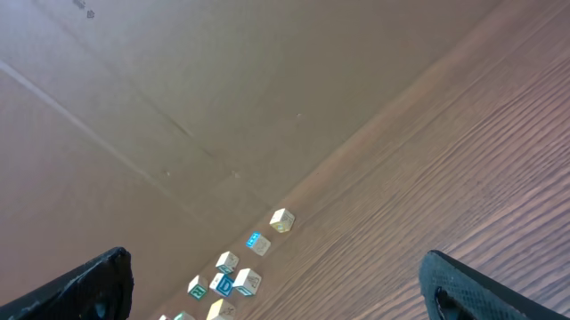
Q: What depth does the camera see the pale cube seen at x=220, y=307 at?
A: I'd say 45 cm.
Q: Looking at the picture cube seen at x=248, y=279, how wide is it?
A: Around 4 cm across.
